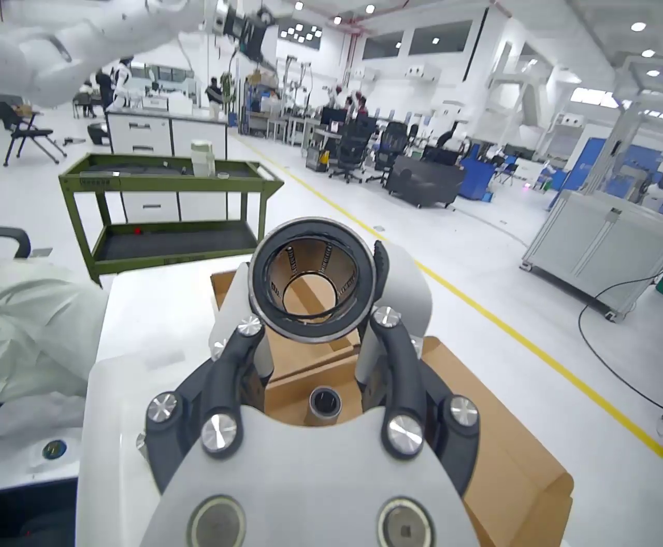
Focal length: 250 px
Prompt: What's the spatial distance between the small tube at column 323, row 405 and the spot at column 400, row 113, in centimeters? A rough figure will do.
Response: The distance separating the small tube at column 323, row 405 and the spot at column 400, row 113 is roughly 812 centimeters.

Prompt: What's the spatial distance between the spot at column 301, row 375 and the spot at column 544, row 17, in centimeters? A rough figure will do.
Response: The distance separating the spot at column 301, row 375 and the spot at column 544, row 17 is roughly 803 centimeters.

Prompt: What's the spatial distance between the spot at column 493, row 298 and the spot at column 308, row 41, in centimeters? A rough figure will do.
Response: The distance separating the spot at column 493, row 298 and the spot at column 308, row 41 is roughly 791 centimeters.

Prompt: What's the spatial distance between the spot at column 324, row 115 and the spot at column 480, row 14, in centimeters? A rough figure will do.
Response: The distance separating the spot at column 324, row 115 and the spot at column 480, row 14 is roughly 481 centimeters.

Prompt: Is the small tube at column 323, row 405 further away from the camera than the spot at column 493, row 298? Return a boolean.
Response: false

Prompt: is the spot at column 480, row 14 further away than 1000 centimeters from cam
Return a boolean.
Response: false

